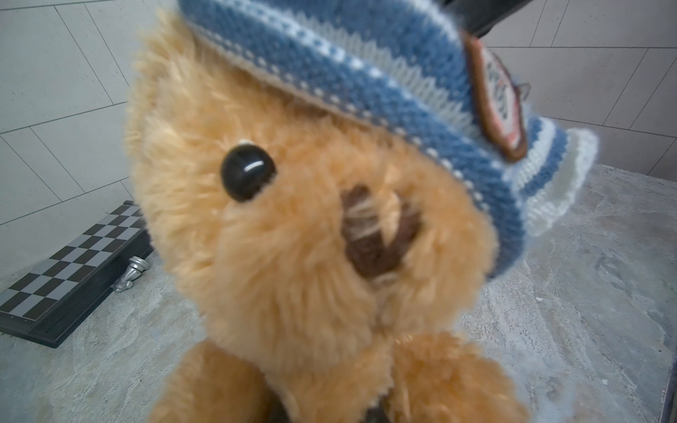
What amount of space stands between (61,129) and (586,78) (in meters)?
1.00

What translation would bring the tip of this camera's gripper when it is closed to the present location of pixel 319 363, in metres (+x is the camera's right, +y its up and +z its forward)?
(-0.001, 0.015, -0.029)

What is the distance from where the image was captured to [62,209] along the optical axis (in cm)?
45.6

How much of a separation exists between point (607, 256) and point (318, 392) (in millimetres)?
457

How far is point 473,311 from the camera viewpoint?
0.929 feet

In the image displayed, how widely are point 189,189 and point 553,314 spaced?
377mm

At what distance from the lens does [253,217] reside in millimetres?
56

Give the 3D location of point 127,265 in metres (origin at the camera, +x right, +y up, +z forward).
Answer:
(-0.328, -0.061, 0.389)

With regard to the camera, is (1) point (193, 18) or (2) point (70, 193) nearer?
(1) point (193, 18)

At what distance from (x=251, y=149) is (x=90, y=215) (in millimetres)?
635

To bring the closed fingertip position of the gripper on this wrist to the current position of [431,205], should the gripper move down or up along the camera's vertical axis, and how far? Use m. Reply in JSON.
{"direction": "up", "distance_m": 0.055}

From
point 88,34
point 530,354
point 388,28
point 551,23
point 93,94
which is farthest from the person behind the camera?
point 551,23

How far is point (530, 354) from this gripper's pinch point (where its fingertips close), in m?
0.27

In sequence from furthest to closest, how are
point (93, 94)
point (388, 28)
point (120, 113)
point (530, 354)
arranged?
point (120, 113), point (93, 94), point (530, 354), point (388, 28)

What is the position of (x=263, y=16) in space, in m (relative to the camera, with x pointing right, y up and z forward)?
(-0.013, 0.039, 0.047)

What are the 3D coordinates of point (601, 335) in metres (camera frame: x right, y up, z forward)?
(0.292, -0.108, 0.250)

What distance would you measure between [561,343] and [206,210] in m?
0.36

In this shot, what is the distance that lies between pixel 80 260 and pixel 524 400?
0.60 meters

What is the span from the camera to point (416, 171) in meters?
0.05

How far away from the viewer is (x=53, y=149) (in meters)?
0.42

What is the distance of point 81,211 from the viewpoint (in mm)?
474

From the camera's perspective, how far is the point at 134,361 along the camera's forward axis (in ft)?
0.93

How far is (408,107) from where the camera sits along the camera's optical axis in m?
0.05

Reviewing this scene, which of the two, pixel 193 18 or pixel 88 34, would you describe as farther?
pixel 88 34

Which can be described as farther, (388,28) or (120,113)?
(120,113)

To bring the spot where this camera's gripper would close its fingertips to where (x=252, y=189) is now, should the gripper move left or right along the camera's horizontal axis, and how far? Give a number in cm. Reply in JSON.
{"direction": "left", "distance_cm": 1.7}

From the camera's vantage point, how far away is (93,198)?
1.565ft
